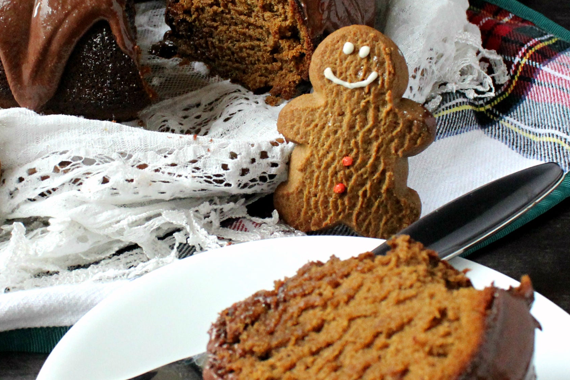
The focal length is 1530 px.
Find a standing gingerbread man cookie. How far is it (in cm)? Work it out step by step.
Location: (354, 138)
Opposite edges: (344, 222), (365, 25)
Span in the image = √((365 − 344)² + (222 − 25)²) = 198 px
Physical span ≈ 7.5 cm
Distance = focal length × physical span / span in the image = 1530 × 7.5 / 198 = 58.0 cm
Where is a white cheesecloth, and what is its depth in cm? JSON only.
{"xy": [40, 186], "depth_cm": 58.8}
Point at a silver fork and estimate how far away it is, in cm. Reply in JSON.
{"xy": [183, 378], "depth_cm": 47.3}
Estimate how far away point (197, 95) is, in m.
0.68
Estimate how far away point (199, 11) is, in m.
0.69
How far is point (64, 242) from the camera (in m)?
0.57
